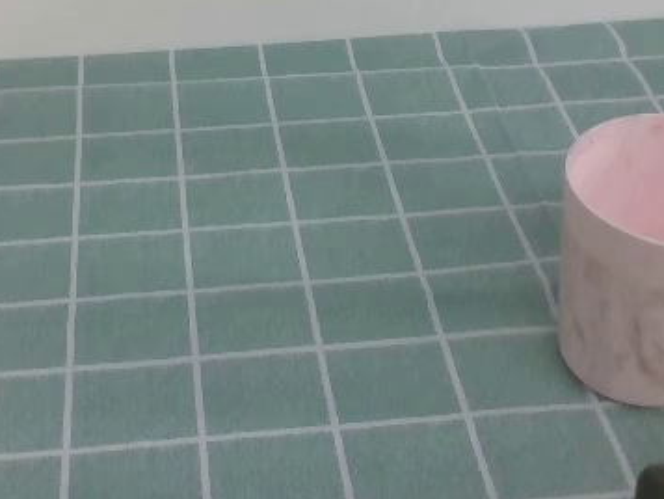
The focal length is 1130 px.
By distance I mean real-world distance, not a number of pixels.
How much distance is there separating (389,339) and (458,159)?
0.445 ft

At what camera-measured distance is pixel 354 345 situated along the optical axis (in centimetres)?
44.8

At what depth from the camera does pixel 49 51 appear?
0.623 m

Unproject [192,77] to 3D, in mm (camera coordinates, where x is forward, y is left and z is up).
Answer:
(607, 75, 93)

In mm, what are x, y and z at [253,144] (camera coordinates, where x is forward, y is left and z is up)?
(559, 39, 52)

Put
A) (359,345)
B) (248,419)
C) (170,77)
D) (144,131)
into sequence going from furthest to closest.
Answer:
(170,77) > (144,131) > (359,345) > (248,419)

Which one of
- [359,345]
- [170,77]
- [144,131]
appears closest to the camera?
[359,345]

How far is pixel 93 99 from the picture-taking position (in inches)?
23.14

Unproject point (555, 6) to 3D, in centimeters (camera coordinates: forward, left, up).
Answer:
(65.7, -12.7, 13.9)

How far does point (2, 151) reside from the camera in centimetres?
54.8

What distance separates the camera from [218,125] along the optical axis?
57.2 cm

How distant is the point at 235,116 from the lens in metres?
0.578

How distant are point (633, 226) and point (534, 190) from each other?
10.0 centimetres

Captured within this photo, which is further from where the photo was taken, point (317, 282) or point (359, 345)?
point (317, 282)

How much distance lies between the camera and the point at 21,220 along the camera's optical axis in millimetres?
506

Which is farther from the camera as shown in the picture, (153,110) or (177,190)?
(153,110)

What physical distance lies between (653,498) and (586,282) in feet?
1.004

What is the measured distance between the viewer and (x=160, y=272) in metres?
0.480

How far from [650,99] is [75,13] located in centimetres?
30.8

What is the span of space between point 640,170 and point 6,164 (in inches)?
11.54

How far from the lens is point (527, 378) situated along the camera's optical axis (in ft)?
1.430

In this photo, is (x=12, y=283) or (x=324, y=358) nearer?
(x=324, y=358)

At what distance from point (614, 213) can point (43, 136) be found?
0.283m
